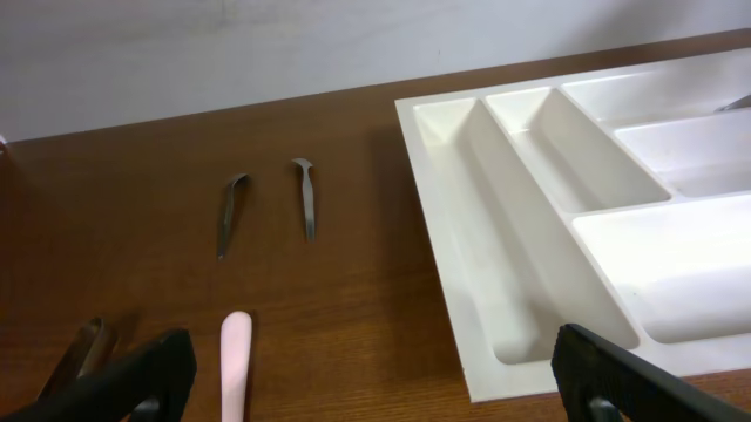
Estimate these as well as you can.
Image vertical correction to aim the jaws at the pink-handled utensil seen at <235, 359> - Down
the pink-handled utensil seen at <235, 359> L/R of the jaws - Left
